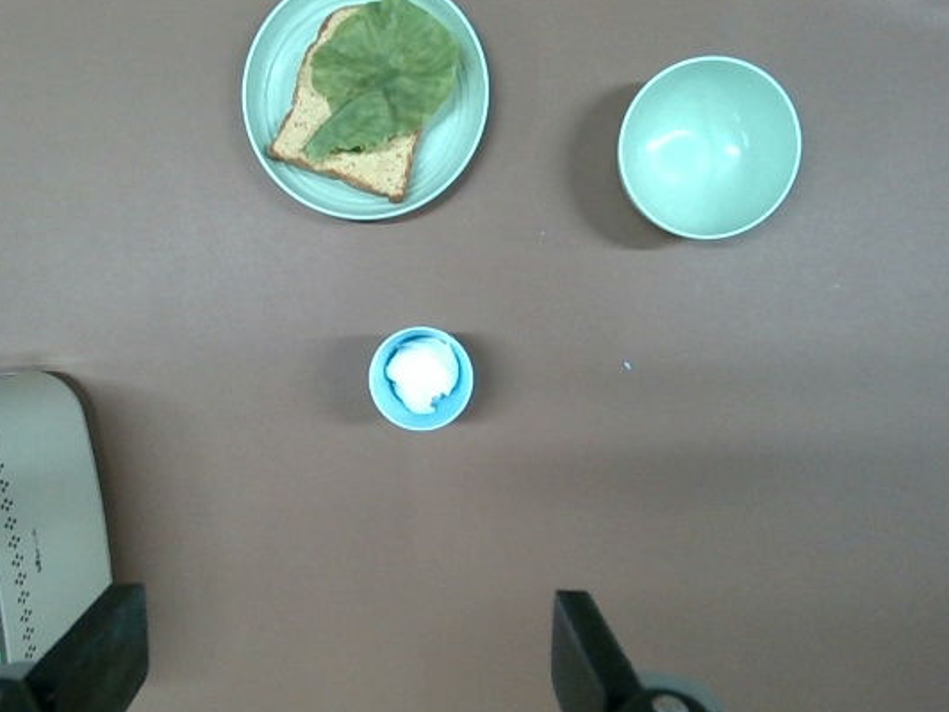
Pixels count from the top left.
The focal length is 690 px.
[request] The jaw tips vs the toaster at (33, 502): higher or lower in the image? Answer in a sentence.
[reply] In the image, the jaw tips appear lower than the toaster at (33, 502).
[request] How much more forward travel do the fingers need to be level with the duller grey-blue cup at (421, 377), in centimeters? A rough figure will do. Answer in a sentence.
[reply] Counting only the direction the gripper points, the duller grey-blue cup at (421, 377) is ahead of the jaw tips by 40 centimeters.
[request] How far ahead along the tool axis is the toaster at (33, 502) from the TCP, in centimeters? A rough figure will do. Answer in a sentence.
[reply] For the fingertips to be even with the toaster at (33, 502), the arm must advance 34 centimeters.
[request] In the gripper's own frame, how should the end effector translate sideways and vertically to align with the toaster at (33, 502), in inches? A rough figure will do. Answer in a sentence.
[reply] The sideways and vertical offset from the gripper's axis to the toaster at (33, 502) is 10 inches to the left and 3 inches down.
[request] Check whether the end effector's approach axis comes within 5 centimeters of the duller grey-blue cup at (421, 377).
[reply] Yes
